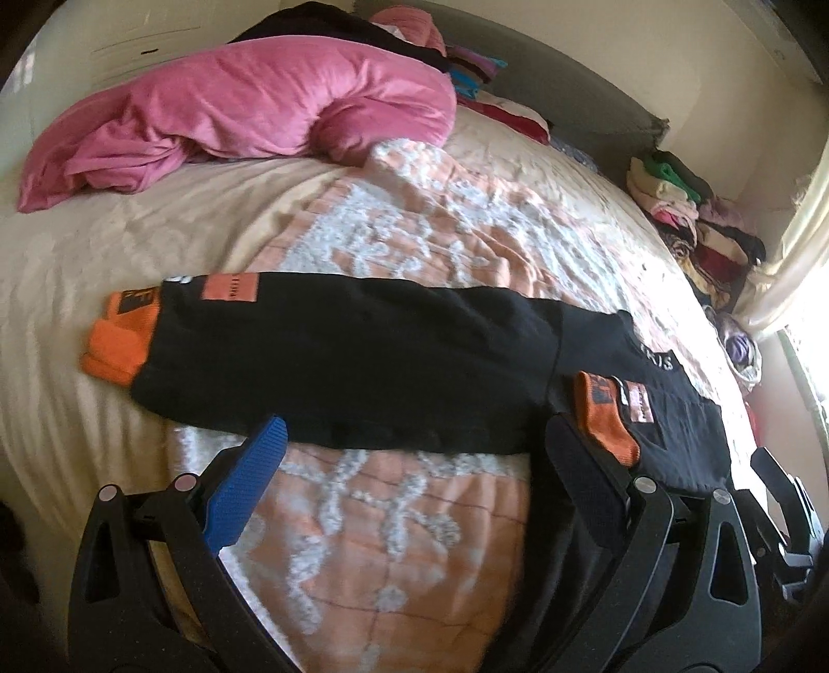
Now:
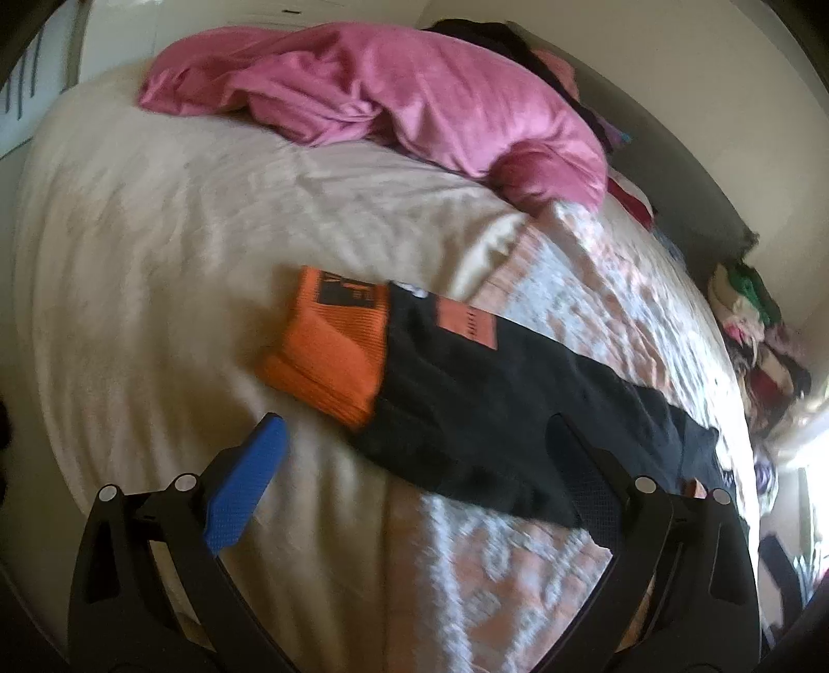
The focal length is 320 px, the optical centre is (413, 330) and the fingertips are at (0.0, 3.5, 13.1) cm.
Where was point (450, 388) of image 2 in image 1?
[200, 344]
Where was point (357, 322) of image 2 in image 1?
[139, 317]
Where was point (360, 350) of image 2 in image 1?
[137, 336]
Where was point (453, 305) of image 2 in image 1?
[219, 278]
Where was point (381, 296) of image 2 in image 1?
[157, 293]
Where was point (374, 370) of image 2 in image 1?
[143, 347]
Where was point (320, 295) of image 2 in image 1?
[120, 308]
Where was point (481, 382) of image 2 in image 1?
[235, 332]
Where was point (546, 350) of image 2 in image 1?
[314, 285]
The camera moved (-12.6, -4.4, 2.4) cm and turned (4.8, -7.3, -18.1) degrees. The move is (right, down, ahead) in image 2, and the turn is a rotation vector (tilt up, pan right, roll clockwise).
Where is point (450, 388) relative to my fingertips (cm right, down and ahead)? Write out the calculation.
In image 1: (200, 344)
Lens distortion: too large to triangulate
Depth: about 15.6 cm
Right of the camera = (x - centre x) * depth / focal length = (450 - 413) * 15.6 / 320 = 1.8 cm
Down from the camera = (y - centre y) * depth / focal length = (388 - 330) * 15.6 / 320 = 2.8 cm
Offset = (right, down, depth) - fingertips = (1.8, 2.8, 15.6) - (0.0, 3.5, 13.1) = (1.8, -0.7, 2.5) cm
Would closing now pinch that exact spot? no
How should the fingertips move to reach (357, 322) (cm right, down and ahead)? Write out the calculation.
In image 1: (139, 317)
Lens distortion: too large to triangulate
Depth: about 15.4 cm
Right of the camera = (x - centre x) * depth / focal length = (357 - 413) * 15.4 / 320 = -2.7 cm
Down from the camera = (y - centre y) * depth / focal length = (322 - 330) * 15.4 / 320 = -0.4 cm
Offset = (right, down, depth) - fingertips = (-2.7, -0.4, 15.4) - (0.0, 3.5, 13.1) = (-2.7, -3.9, 2.3) cm
Would closing now pinch that exact spot? no
